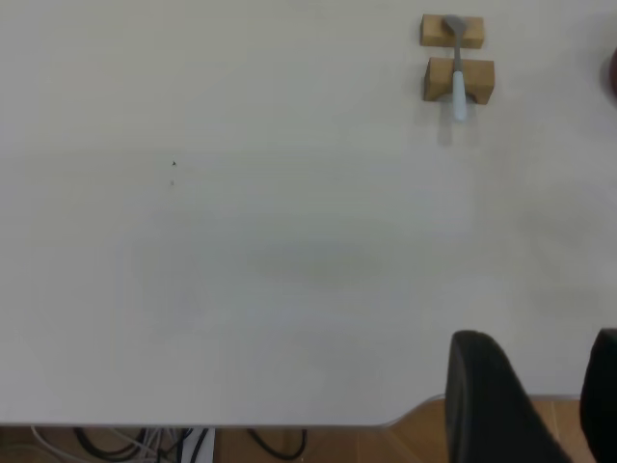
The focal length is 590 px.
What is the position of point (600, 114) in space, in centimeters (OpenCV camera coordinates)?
(27.1, -11.9, 56.9)

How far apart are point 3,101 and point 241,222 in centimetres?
27.1

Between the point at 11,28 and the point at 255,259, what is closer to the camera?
the point at 255,259

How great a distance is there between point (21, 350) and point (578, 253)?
465 millimetres

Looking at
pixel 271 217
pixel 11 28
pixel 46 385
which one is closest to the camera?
pixel 46 385

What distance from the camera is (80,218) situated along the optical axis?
1.713ft

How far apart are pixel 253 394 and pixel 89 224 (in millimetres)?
210

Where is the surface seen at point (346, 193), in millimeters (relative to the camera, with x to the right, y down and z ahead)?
(28, -41, 532)

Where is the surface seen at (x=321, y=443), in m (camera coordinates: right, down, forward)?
(0.013, 0.417, 1.208)

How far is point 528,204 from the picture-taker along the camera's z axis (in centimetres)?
52.8

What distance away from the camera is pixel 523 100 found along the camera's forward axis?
1.890 ft

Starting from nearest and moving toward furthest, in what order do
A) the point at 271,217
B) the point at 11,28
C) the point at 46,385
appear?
the point at 46,385, the point at 271,217, the point at 11,28

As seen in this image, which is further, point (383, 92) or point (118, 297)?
point (383, 92)

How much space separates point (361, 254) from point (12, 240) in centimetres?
30.1

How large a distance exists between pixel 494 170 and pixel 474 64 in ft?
0.343

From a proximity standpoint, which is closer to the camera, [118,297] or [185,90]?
[118,297]

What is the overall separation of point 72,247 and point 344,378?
0.843ft

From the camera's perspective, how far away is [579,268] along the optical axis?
0.502 metres

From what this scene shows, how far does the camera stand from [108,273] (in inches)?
19.68

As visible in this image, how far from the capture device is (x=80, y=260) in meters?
0.505

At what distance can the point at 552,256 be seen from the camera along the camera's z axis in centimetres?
50.6

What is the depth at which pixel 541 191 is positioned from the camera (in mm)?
533

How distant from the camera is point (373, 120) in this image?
0.567 metres
